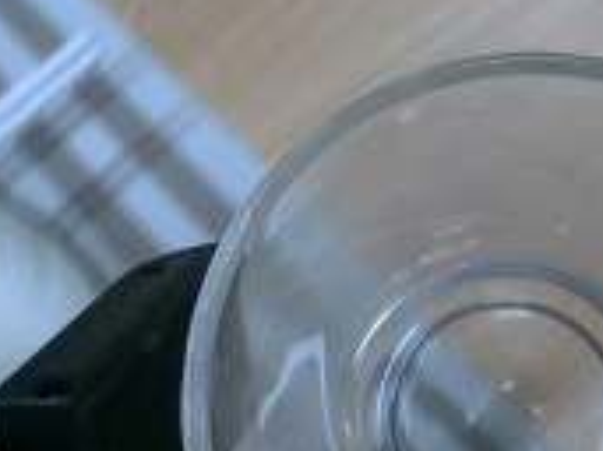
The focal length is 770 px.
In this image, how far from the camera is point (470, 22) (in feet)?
0.758

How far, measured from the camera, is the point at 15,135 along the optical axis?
25.6 centimetres

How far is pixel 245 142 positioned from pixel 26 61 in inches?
3.10

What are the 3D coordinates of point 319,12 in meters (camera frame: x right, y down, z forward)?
(0.007, -0.066, 0.245)

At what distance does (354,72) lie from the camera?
0.236 m

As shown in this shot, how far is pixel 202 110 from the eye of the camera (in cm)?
24.5

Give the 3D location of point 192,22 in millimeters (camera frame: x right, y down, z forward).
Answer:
(-33, -63, 255)

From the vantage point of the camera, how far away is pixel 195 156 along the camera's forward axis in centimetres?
24.0

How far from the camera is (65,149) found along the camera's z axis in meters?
0.252

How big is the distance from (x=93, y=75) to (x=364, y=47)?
8.6cm

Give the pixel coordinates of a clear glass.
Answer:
(544, 375)

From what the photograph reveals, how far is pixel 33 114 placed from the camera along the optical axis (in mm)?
257

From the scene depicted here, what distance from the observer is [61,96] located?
0.847 ft
